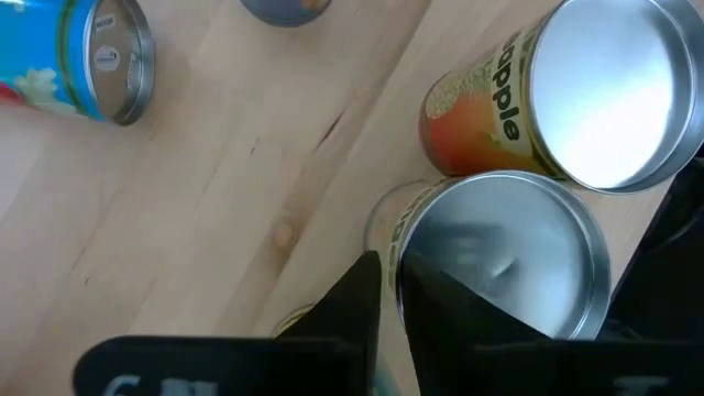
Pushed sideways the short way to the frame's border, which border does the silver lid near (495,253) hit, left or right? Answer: right
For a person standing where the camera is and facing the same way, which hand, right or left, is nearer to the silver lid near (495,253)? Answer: right
